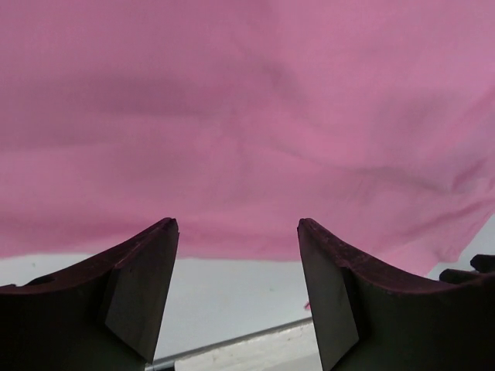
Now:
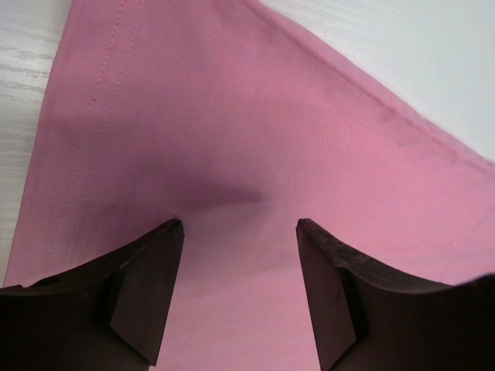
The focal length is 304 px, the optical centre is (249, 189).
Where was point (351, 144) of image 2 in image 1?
out of view
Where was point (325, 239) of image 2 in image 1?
on the gripper
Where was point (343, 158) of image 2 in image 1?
out of view
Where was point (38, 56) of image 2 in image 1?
out of view
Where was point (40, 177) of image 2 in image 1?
out of view
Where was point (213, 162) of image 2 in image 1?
out of view
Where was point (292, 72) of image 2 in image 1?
out of view
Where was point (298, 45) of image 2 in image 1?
out of view
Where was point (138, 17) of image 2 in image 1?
out of view
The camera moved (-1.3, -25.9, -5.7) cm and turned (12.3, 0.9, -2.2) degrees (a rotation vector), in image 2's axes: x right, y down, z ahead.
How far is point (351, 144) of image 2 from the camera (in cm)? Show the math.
Match in image 1: out of view, so can't triangulate
Estimated depth ~ 16.9 cm
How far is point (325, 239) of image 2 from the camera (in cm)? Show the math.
Match in image 1: it moves with the camera, so can't triangulate
Estimated depth ~ 10.9 cm
